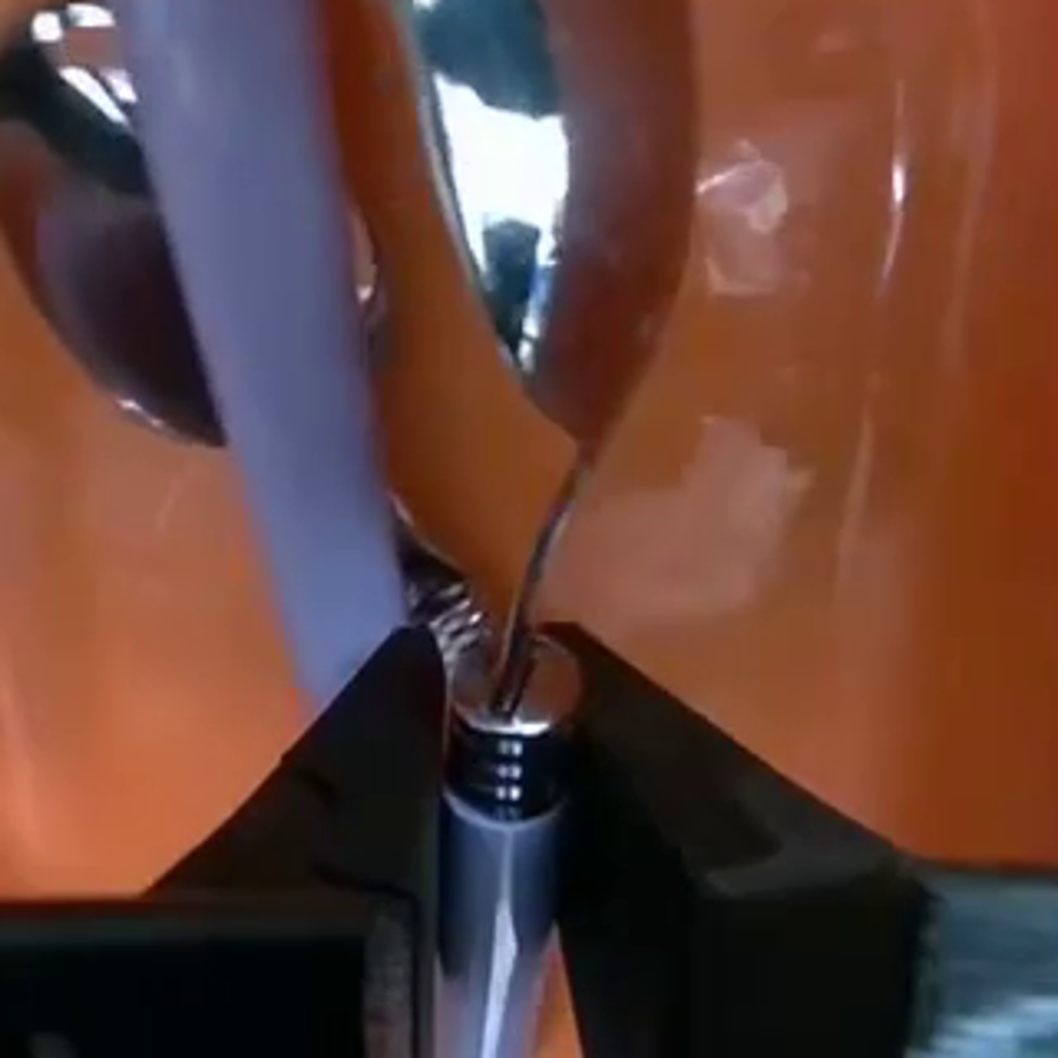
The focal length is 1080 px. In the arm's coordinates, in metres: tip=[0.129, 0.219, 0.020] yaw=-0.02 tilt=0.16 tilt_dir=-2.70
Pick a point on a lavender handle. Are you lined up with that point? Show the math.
Lavender handle: pixel (249, 325)
Where the gripper would land: (501, 541)
Error right in the picture ≈ -0.026 m
Error up in the picture ≈ 0.032 m
Picture right, in the arm's axes = (cos(yaw), sin(yaw)) = (cos(-0.02), sin(-0.02)) = (1.000, -0.020)
Picture up, in the arm's axes = (-sin(yaw), cos(yaw)) = (0.020, 1.000)
Move = error right × picture right + error up × picture up = -0.026 × (1.000, -0.020) + 0.032 × (0.020, 1.000) = (-0.025, 0.033) m
Target = tip + move = (0.129, 0.219) + (-0.025, 0.033) = (0.104, 0.252) m
Length of the move = √((-0.025)² + 0.033²) = 0.041 m
Lined up (within 0.02 m)? 0.041 ≥ 0.02, so no
